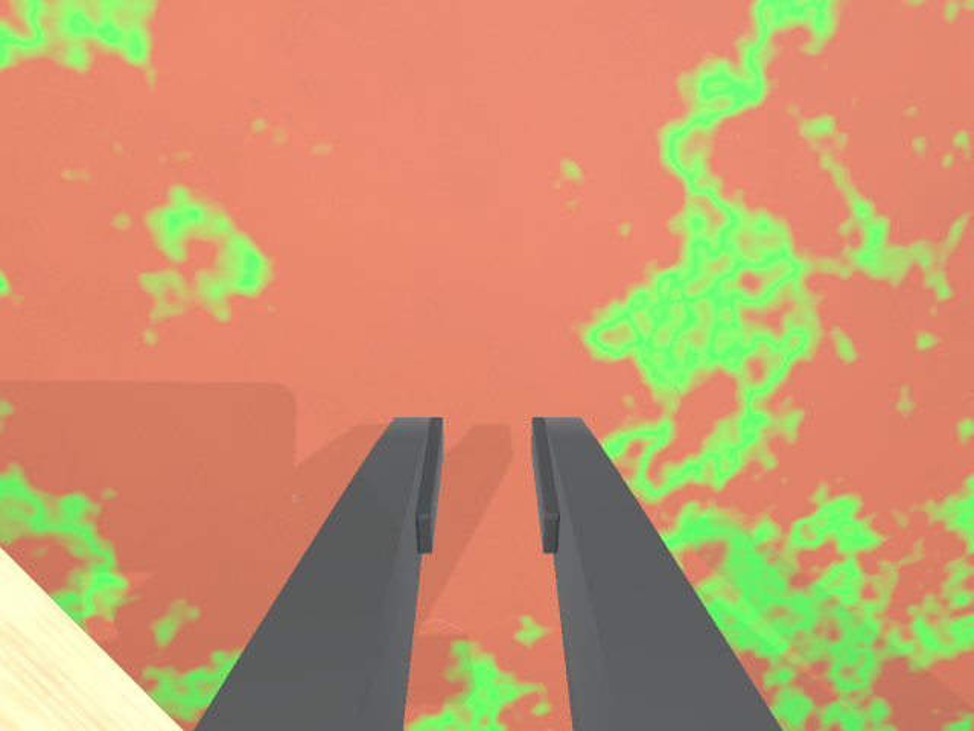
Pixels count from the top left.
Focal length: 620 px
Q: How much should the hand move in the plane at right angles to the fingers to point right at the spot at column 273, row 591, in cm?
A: Left by 4.4 centimetres / down by 4.2 centimetres
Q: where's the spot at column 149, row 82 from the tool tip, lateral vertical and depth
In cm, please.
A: Left by 5.7 centimetres / up by 5.3 centimetres / forward by 2.6 centimetres
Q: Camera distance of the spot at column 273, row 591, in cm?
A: 12.9 centimetres
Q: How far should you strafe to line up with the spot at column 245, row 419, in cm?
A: Left by 4.7 centimetres
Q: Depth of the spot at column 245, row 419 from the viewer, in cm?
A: 12.0 centimetres
